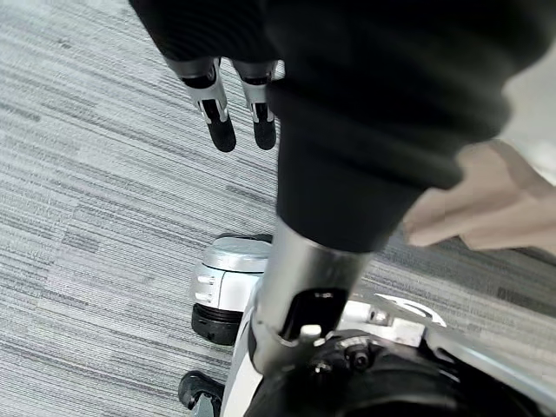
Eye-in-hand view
Give me the depth of the spot at <440, 335>. Use centimetres. Digits only.
12.8
Give me the depth of the spot at <208, 392>. Use centimetres. Digits only.
53.3
Give me the depth of the spot at <185, 250>. Use centimetres. Digits only.
58.9
Give me the depth of the spot at <58, 221>. Use centimetres. Digits only.
56.1
Give me the depth of the spot at <426, 131>. Use centimetres. Digits only.
6.3
Give me the depth of the spot at <36, 121>. Use centimetres. Digits only.
57.1
Could you work out the distance between the spot at <440, 335> and the spot at <36, 121> (centimetres)? Digits only.
80.5
The spot at <422, 253> — depth (centimetres)? Digits only.
69.9
